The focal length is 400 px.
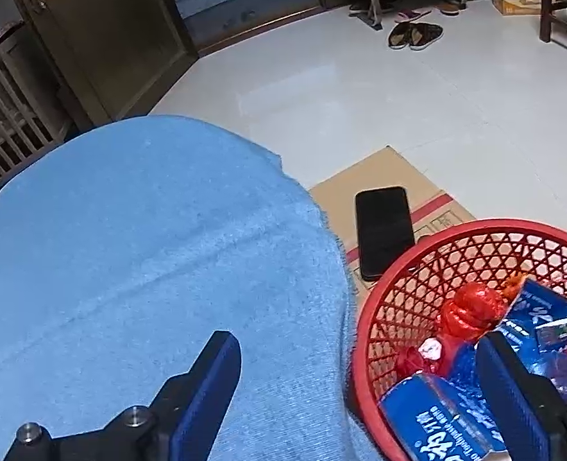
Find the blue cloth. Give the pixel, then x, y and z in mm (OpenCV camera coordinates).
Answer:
(131, 308), at (-148, 73, 354)

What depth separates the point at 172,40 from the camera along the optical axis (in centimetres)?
227.6

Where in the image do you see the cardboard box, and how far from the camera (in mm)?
(388, 180), 604 mm

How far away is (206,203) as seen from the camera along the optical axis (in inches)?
16.29

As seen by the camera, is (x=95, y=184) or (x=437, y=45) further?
(x=437, y=45)

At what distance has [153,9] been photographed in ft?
6.71

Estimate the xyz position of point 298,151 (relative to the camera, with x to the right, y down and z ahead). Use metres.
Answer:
(0.053, -0.301, 1.484)

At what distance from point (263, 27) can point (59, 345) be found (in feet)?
8.58

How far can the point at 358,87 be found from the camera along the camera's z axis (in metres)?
1.65

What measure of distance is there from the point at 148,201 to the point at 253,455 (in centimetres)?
32.1

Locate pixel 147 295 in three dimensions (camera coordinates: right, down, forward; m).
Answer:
(-0.132, 0.060, 0.359)

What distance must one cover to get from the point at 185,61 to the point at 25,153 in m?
1.20

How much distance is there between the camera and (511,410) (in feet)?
0.25

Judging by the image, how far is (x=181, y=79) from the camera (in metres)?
2.35

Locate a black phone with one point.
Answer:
(383,231)

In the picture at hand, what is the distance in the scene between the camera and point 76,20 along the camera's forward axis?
1.55m

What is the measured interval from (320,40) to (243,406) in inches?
88.37

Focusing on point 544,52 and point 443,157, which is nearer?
point 443,157

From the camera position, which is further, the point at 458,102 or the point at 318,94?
the point at 318,94

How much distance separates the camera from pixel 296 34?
227.9 centimetres
